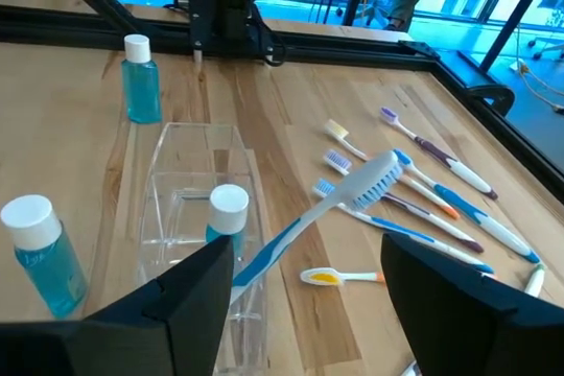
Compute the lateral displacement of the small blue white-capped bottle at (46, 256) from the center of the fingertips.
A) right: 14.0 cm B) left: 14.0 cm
B) left: 14.0 cm
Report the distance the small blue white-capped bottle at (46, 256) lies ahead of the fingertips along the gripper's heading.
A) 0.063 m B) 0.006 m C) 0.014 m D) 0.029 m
A) 0.063 m
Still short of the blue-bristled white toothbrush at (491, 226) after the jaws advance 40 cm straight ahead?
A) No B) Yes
A) No
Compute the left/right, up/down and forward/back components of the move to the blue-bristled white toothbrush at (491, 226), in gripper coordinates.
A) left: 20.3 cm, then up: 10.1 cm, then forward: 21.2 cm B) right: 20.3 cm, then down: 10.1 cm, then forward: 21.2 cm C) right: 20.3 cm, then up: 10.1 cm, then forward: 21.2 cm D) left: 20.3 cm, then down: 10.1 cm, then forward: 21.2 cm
B) right: 20.3 cm, then down: 10.1 cm, then forward: 21.2 cm
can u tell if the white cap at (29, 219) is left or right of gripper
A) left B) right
A) left
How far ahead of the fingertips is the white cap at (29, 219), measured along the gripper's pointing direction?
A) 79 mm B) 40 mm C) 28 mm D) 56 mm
D) 56 mm
